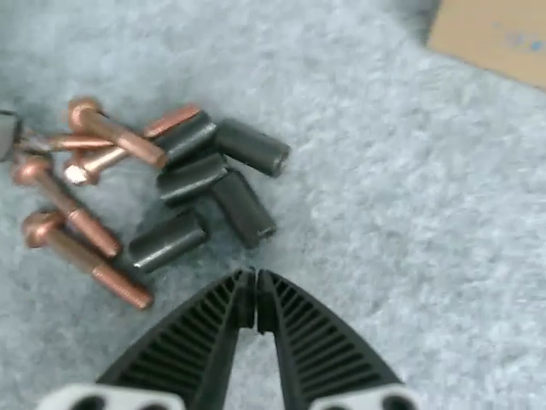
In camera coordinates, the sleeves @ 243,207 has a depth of 17.6 cm.
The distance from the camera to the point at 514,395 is 15.5 cm.
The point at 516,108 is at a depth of 18.9 cm.
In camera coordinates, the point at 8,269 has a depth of 19.4 cm.
